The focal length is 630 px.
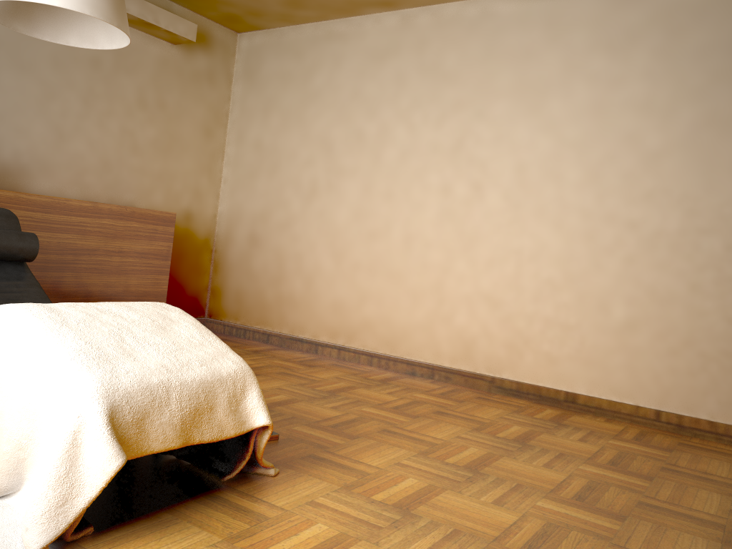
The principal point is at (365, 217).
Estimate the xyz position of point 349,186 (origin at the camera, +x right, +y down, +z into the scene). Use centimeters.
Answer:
(-12, -22, 452)

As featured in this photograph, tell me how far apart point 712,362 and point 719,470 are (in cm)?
68

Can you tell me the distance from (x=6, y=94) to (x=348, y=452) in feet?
9.73

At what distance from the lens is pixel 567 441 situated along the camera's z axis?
287cm

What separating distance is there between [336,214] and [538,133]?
1.54 meters

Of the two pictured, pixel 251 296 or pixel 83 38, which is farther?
pixel 251 296

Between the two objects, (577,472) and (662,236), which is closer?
(577,472)

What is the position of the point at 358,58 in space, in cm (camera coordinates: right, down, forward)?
(-5, -115, 459)

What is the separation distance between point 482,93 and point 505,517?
272 cm

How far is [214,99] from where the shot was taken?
16.8 feet

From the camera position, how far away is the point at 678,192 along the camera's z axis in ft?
11.0

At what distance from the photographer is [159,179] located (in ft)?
15.5

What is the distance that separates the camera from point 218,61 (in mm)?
5128

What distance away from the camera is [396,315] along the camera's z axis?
4203 millimetres

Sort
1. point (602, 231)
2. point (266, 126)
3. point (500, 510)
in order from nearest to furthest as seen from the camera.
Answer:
point (500, 510) → point (602, 231) → point (266, 126)

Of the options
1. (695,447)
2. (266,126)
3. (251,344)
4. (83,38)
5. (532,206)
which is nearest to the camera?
(83,38)

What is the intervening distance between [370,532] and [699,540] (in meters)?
1.02

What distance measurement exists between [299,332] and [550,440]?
7.28 ft

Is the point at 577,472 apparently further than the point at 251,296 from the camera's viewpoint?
No

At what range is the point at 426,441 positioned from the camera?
104 inches

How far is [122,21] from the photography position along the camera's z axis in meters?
2.10

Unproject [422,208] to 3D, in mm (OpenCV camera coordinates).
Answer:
(376, -61, 4174)

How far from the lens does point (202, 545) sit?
1.57 m
